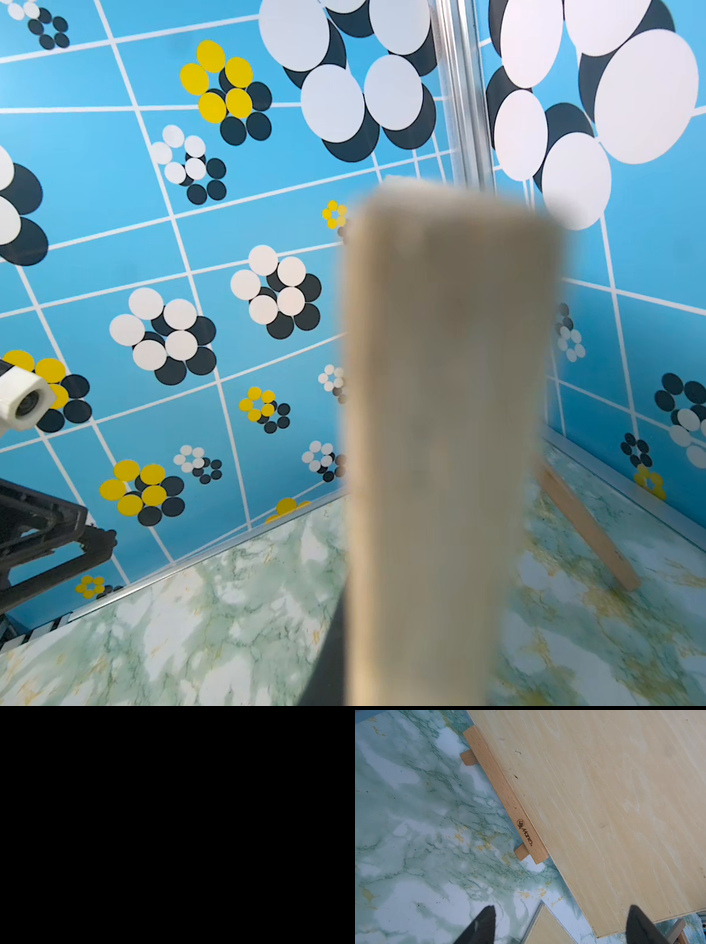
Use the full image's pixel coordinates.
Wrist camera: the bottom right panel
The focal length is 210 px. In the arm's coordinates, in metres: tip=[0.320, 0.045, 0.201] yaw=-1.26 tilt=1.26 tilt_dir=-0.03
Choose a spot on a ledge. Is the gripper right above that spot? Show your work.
Ledge: at (504, 793)
Where the gripper would land: (416, 942)
Offset right in the picture ≈ 0.037 m
Offset up in the picture ≈ 0.167 m
Picture right, in the arm's axes = (cos(yaw), sin(yaw)) = (cos(-1.26), sin(-1.26)) = (0.306, -0.952)
Picture up, in the arm's axes = (-sin(yaw), cos(yaw)) = (0.952, 0.306)
Move = offset right * picture right + offset up * picture up = 0.037 * (0.306, -0.952) + 0.167 * (0.952, 0.306) = (0.170, 0.016) m
New position = tip + move = (0.320, 0.045) + (0.170, 0.016) = (0.490, 0.061) m
Distance to move = sqrt(0.170^2 + 0.016^2) = 0.171 m
Lined up (within 0.02 m)? 0.171 >= 0.02, so no
